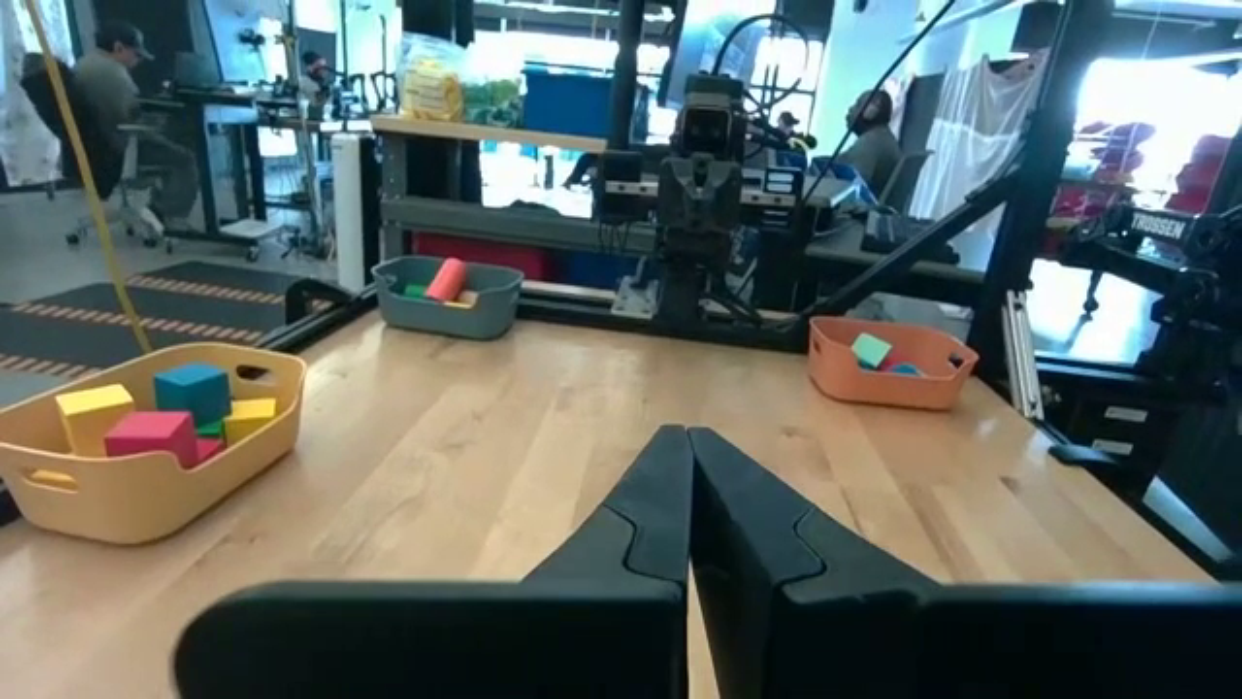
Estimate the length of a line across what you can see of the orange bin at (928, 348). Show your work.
Real span: about 15.5 cm
Edges: (809, 356), (972, 372)
Span in pixels = sqrt((972 - 809)^2 + (372 - 356)^2) = 164 px
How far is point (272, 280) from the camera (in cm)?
357.4
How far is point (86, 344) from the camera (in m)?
2.604
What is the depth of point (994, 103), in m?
3.563
